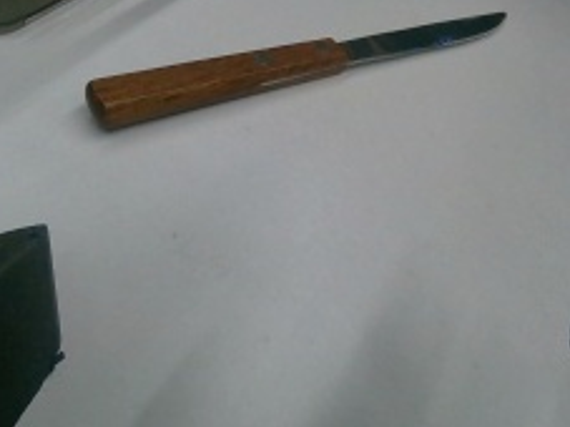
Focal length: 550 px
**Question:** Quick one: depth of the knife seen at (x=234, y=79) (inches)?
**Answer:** That's 7.5 in.

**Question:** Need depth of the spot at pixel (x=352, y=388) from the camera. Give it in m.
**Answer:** It's 0.139 m away.

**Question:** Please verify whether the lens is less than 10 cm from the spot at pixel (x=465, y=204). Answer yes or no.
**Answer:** no

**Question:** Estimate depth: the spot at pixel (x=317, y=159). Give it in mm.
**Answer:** 187 mm or so.

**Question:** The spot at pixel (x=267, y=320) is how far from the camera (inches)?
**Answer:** Close to 5.7 in.

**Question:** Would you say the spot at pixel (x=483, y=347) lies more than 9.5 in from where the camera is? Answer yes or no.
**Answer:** no

